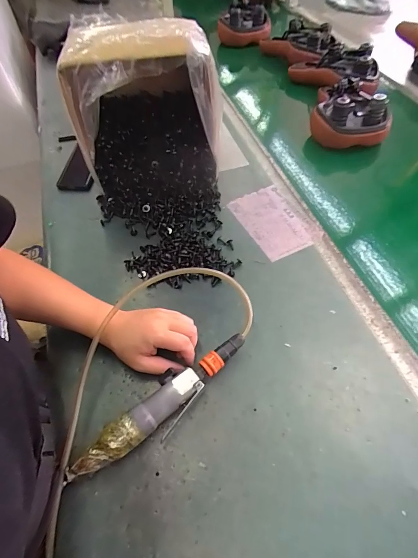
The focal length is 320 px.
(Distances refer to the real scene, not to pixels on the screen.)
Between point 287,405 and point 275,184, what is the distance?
0.480 meters

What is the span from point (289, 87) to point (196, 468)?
1167 mm

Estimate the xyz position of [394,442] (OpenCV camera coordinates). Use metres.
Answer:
(0.244, 0.215, 0.427)

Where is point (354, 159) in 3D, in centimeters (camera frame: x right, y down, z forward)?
(38.7, -31.7, 85.9)

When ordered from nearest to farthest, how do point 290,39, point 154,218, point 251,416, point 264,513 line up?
point 264,513 → point 251,416 → point 154,218 → point 290,39

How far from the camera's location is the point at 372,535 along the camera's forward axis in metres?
0.369

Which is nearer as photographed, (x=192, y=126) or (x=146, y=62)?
(x=146, y=62)

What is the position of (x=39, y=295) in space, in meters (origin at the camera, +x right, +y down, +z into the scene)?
(-0.239, 0.024, 0.455)

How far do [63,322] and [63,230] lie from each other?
0.903ft

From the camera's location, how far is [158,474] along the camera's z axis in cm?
41.2

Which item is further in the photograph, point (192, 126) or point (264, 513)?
point (192, 126)

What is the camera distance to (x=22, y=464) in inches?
11.04

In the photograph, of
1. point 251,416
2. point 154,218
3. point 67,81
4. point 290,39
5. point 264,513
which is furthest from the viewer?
point 290,39

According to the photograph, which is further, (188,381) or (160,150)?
(160,150)

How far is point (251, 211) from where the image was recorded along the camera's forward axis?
2.252 feet

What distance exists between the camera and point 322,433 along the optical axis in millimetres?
436

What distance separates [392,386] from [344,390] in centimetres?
7.0

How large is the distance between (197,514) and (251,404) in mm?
146

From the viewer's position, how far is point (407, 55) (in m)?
1.381

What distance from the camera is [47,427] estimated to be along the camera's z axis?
1.273 feet

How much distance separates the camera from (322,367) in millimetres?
487

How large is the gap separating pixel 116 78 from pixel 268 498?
0.636 metres

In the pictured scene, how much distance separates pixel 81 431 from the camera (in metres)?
0.441
